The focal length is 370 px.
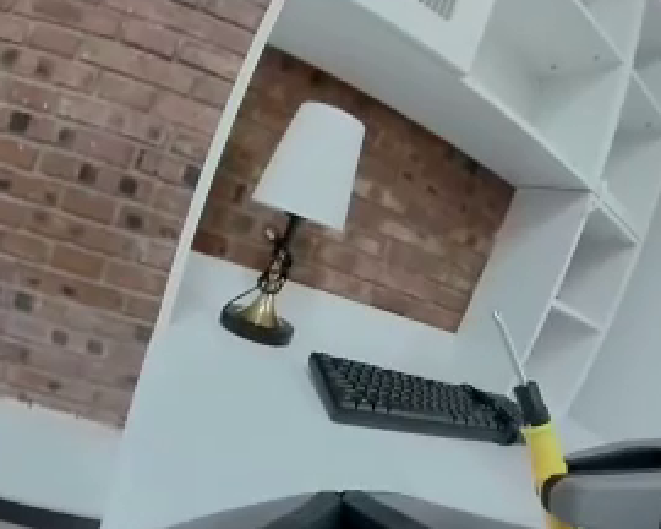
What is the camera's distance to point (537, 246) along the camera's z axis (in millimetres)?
798

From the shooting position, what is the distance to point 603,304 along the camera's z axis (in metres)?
0.843

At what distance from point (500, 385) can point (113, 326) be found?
87.6 centimetres

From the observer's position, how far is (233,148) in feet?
2.485

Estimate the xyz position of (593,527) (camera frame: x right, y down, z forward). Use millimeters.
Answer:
(135, 130, 135)

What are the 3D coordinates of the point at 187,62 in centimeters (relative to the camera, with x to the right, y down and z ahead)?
(-28.7, -41.5, 69.3)

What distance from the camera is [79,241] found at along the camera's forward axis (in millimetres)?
688

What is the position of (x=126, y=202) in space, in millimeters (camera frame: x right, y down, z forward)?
(-416, -136, 708)

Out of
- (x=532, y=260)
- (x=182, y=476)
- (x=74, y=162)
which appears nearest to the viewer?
(x=182, y=476)

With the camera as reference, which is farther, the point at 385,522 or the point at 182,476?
the point at 182,476

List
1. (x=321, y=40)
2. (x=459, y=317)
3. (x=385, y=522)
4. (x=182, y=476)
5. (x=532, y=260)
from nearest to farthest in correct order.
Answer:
(x=385, y=522) < (x=182, y=476) < (x=321, y=40) < (x=532, y=260) < (x=459, y=317)

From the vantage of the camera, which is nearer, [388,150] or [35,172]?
[35,172]

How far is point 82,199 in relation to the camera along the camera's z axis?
0.676 meters

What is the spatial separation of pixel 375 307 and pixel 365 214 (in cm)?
24.0

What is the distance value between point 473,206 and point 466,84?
47.1 cm

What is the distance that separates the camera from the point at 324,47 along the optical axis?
62.8cm

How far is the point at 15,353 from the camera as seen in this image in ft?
2.202

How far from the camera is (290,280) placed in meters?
0.850

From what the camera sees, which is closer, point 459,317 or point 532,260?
point 532,260

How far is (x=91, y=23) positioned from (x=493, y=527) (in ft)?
3.046

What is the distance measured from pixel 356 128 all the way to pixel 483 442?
0.521m

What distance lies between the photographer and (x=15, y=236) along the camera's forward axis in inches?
25.15

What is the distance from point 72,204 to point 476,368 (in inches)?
38.37
